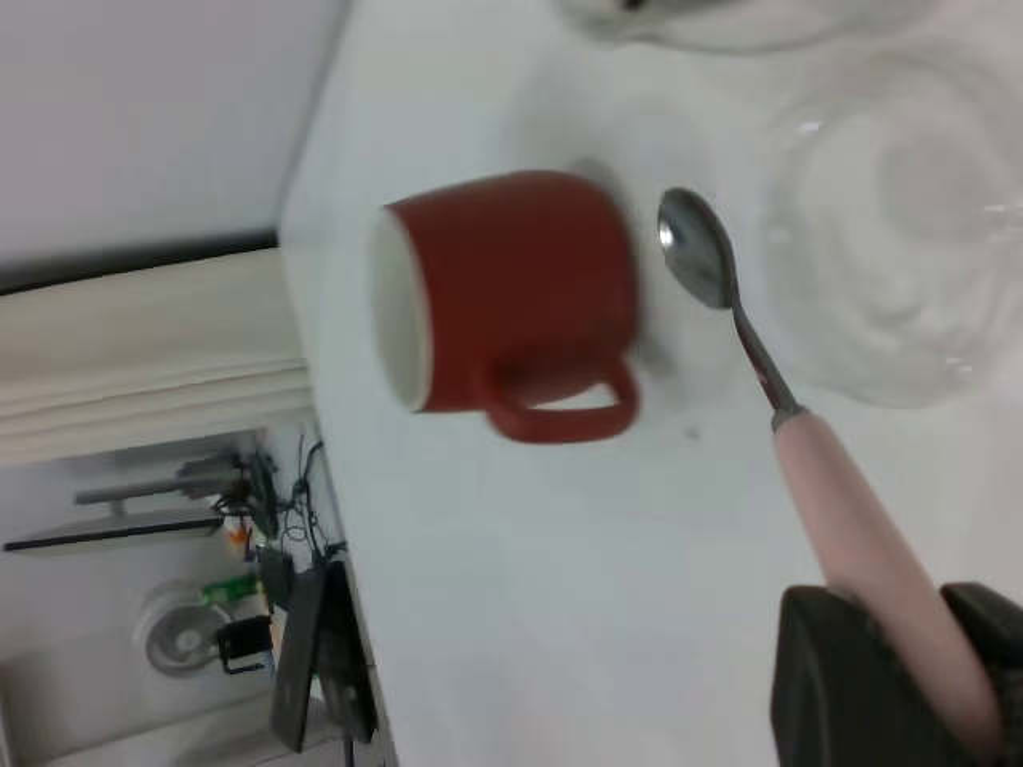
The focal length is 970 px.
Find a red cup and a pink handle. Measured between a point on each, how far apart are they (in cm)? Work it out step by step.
Red cup: pixel (505, 283), depth ≈ 34.7 cm
Pink handle: pixel (865, 558), depth ≈ 12.1 cm
Offset in the image plane ≈ 7.4 cm
Depth offset = 34.7 − 12.1 = 22.6 cm
Total distance = √(offset in the image plane² + depth offset²) = √(7.4² + 22.6²) = 23.8 cm
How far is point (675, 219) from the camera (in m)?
0.218
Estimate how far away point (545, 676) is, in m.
0.547
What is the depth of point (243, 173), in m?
0.882
